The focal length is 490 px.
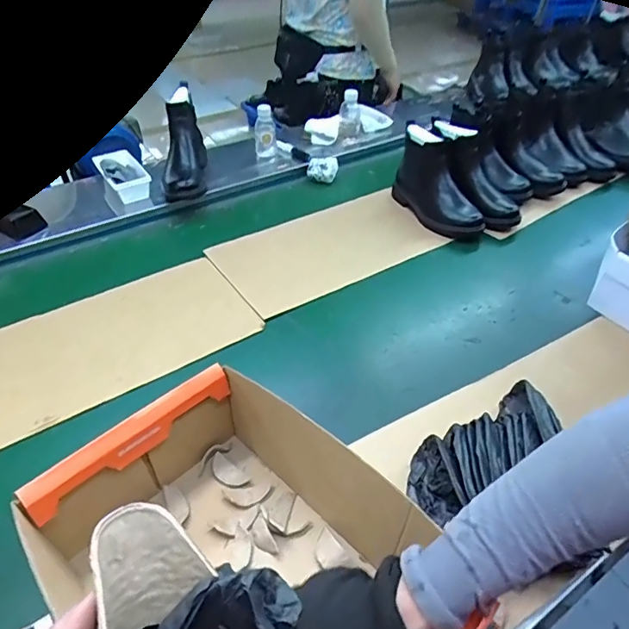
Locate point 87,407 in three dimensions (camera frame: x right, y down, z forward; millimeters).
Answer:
(-329, 134, 704)

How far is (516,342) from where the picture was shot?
0.79 m

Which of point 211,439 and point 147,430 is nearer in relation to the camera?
point 147,430

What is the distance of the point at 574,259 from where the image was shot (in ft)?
3.22

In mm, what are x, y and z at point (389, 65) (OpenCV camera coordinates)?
(230, -759, 1484)

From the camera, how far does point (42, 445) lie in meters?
0.65

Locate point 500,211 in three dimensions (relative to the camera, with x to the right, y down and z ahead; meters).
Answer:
(0.389, -0.216, 1.020)

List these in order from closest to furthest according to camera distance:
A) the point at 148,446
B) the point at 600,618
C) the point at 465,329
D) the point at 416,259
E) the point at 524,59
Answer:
the point at 148,446, the point at 465,329, the point at 416,259, the point at 600,618, the point at 524,59

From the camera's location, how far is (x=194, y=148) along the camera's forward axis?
1.11 metres

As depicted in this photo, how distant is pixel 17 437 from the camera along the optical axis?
663 millimetres

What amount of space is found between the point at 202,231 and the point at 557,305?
72.5cm

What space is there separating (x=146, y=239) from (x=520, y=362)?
30.59 inches

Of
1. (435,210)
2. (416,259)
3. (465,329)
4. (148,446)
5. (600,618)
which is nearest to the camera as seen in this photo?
(148,446)

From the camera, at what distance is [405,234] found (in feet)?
3.55

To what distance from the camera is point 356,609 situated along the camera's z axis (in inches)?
11.66

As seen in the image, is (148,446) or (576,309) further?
(576,309)

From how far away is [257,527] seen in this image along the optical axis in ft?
1.45

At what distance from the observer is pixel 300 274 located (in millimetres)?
993

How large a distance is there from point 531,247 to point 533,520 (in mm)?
864

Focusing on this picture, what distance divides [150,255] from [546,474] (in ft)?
3.07

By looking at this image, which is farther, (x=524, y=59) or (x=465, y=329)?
(x=524, y=59)

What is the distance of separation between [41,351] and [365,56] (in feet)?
4.13

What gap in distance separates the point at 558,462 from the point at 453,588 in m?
0.10
